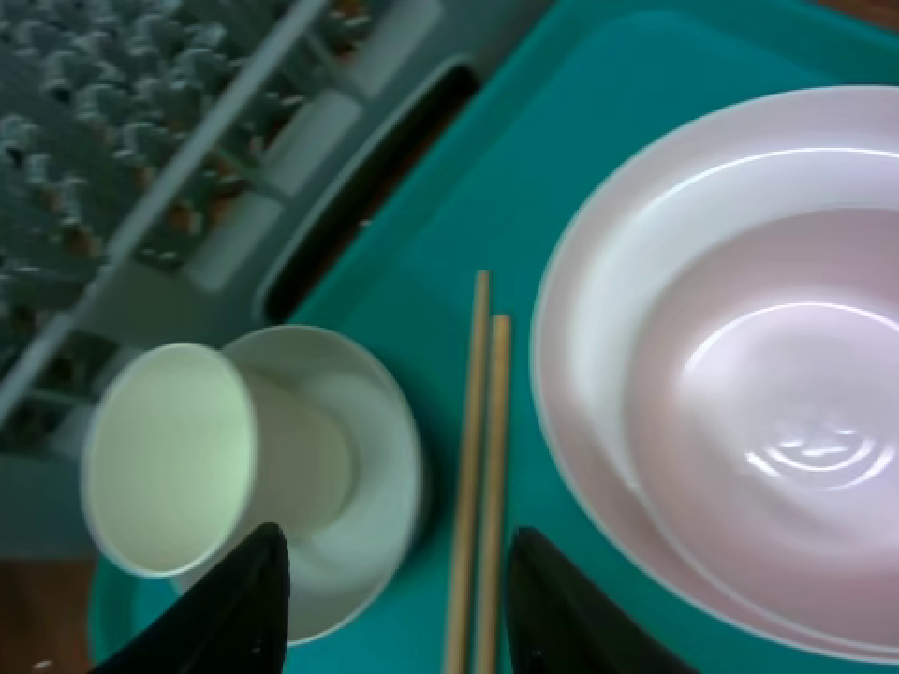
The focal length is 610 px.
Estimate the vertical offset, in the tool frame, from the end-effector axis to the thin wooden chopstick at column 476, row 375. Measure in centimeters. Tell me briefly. It's 5.0 centimetres down in the gripper's frame.
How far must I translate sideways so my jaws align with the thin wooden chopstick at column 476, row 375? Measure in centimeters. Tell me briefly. 3.4 centimetres to the right.
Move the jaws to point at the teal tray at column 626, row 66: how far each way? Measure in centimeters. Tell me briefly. Adjust 10.0 centimetres to the right and 6.8 centimetres up.
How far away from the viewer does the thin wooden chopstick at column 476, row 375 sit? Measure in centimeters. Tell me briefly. Roughly 25.5 centimetres from the viewpoint.
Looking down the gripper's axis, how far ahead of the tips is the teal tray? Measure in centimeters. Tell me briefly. Close to 21.9 centimetres.
